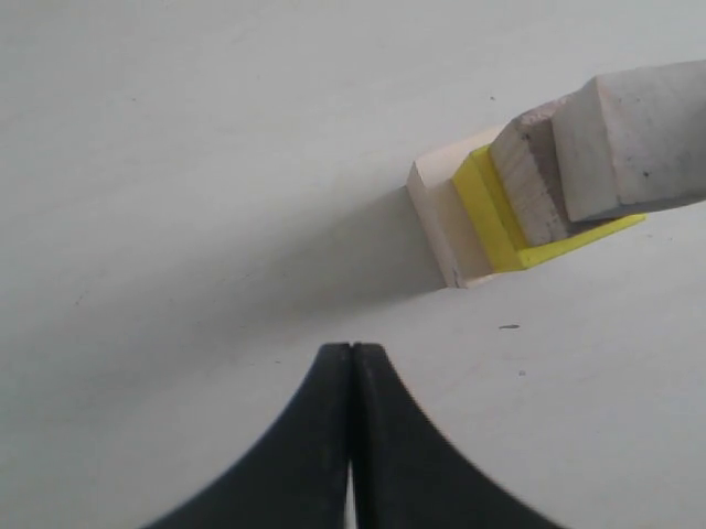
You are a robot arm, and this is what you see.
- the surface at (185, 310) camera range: 39 cm
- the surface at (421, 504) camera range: 6 cm
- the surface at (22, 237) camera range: 40 cm
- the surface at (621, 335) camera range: 37 cm
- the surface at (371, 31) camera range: 40 cm
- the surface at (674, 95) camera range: 16 cm
